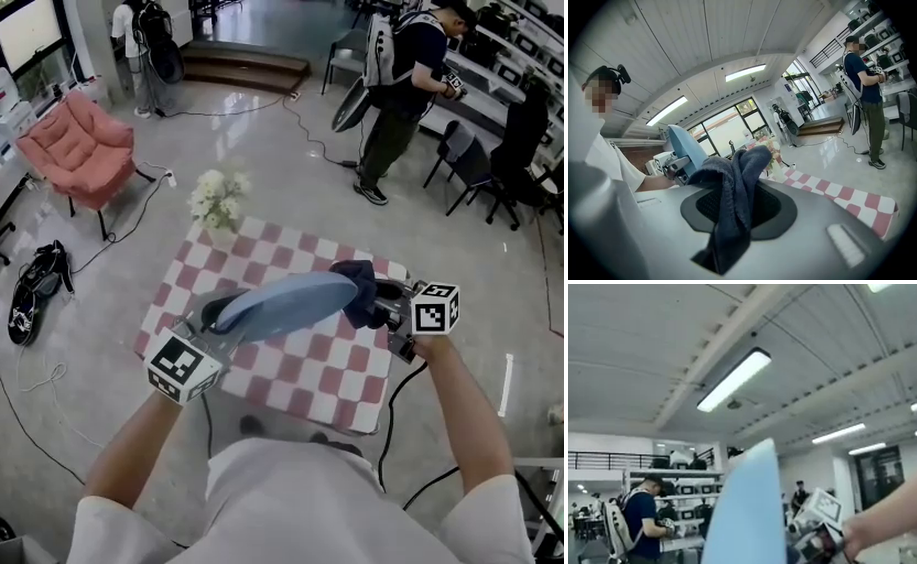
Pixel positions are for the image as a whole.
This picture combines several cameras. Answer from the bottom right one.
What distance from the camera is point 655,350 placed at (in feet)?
6.576

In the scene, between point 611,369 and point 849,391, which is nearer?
point 611,369

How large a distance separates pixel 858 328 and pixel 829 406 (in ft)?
6.407

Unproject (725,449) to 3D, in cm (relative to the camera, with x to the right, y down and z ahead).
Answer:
(-39.2, 59.1, 430.6)

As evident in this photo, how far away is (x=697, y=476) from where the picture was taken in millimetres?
3291

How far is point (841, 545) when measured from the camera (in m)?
0.259

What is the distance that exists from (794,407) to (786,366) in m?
1.141

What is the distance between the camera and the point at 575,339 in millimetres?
1481

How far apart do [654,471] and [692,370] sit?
161.1 centimetres

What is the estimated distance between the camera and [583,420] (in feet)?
8.533

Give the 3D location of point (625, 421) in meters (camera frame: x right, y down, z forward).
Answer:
(-2.119, -0.139, 3.114)

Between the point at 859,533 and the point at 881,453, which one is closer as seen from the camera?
the point at 859,533

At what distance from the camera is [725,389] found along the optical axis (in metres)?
2.294

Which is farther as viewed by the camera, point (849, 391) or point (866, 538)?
point (849, 391)

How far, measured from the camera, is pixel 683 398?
103.92 inches

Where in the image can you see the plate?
[741, 559]

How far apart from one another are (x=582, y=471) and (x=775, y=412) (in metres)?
6.700

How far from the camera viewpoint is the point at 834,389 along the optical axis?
10.606 ft
